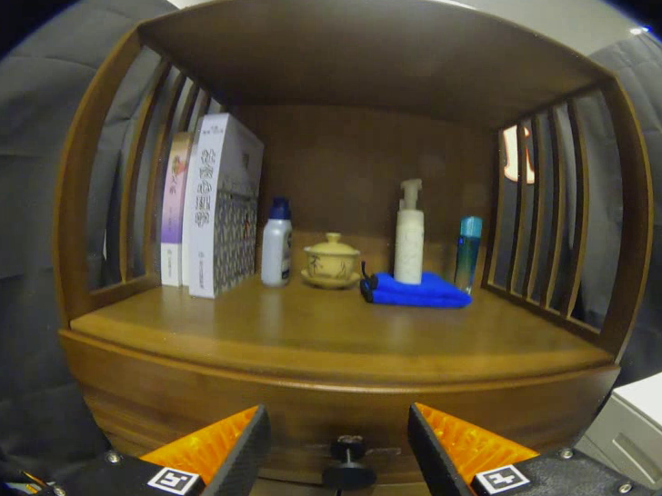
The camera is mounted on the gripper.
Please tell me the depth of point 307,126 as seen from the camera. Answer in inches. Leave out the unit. 19.8
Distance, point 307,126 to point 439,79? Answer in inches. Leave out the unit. 10.0
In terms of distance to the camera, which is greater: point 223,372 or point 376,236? point 376,236
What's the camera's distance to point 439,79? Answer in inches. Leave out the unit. 13.3
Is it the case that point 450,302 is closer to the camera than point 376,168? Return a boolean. True
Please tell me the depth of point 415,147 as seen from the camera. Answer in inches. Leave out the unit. 19.8
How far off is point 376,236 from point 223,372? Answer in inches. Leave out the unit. 15.3
